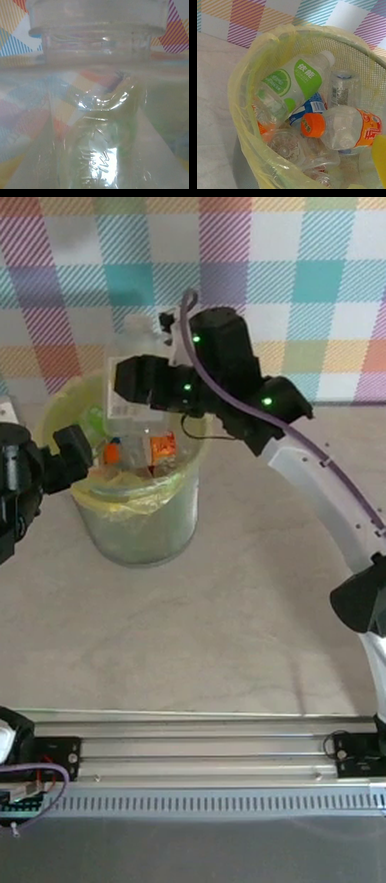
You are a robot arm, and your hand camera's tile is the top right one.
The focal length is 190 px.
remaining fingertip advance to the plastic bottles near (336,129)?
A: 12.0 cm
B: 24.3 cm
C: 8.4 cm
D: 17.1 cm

A: 12.0 cm

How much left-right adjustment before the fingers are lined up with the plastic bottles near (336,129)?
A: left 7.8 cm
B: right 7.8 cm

B: right 7.8 cm

